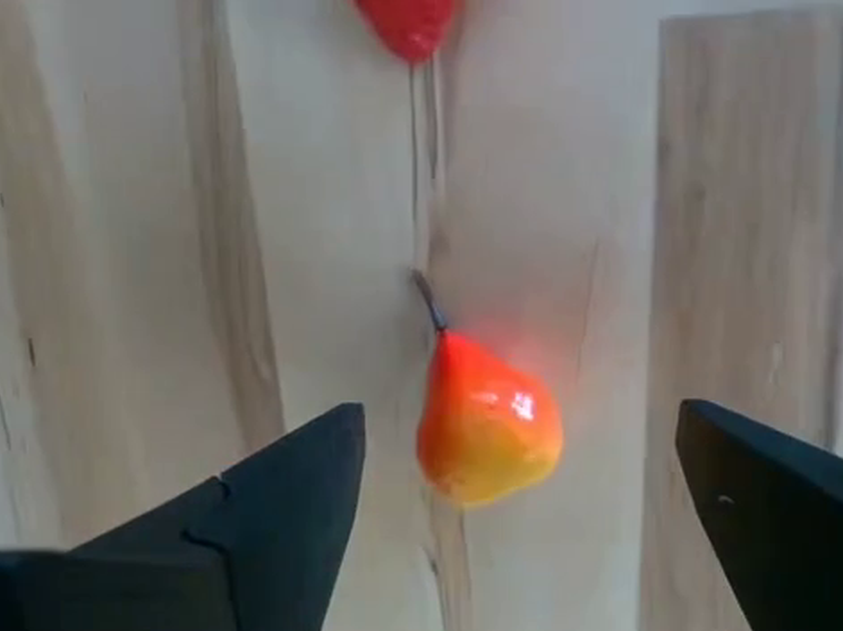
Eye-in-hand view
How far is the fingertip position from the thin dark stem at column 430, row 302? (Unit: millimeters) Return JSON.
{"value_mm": 37}
